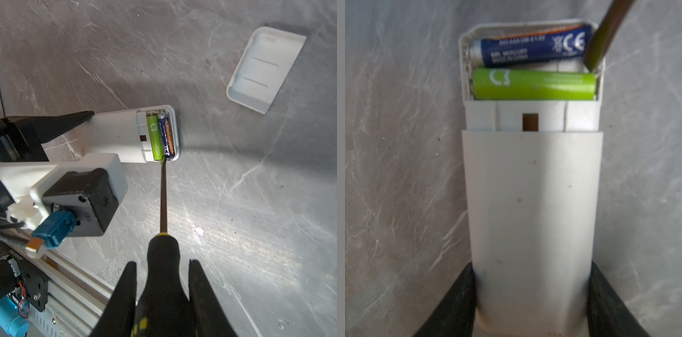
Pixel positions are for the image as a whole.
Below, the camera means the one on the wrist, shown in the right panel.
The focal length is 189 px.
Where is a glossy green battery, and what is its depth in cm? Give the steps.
Position in the image: (534, 86)
Opposite edges: (471, 84), (596, 85)
Size in the image = √((596 − 471)² + (85 − 84)²) = 125 px
Actual size ≈ 4.5 cm
Depth = focal length × actual size / size in the image = 189 × 4.5 / 125 = 6.8 cm
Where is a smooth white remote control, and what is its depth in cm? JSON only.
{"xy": [532, 204], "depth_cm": 7.2}
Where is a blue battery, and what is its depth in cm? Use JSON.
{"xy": [531, 46], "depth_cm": 6.6}
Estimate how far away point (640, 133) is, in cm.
7.4
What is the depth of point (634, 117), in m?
0.074
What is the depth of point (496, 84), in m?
0.067
